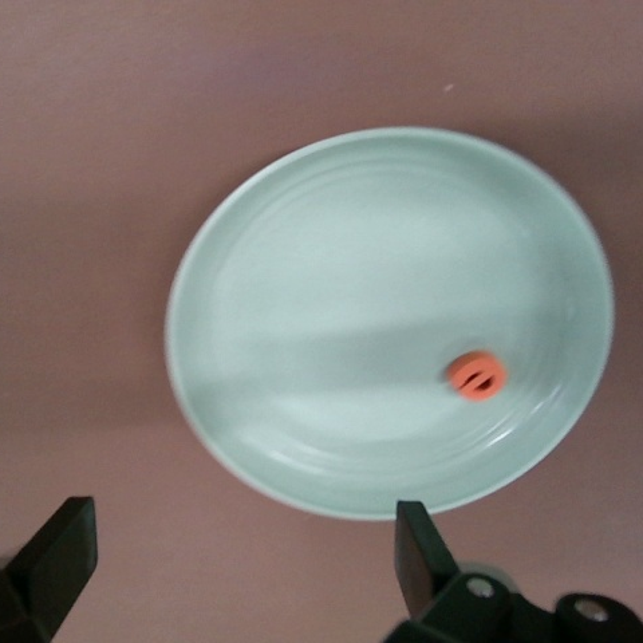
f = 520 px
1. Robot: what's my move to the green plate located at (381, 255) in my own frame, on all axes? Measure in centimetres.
right: 5.6, up: 8.2, forward: 8.3
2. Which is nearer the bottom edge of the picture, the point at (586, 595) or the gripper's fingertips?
the point at (586, 595)
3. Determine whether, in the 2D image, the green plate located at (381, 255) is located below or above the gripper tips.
above
